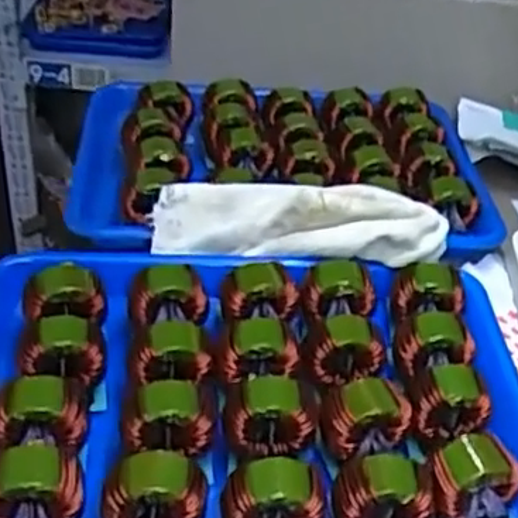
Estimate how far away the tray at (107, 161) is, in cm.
69.8
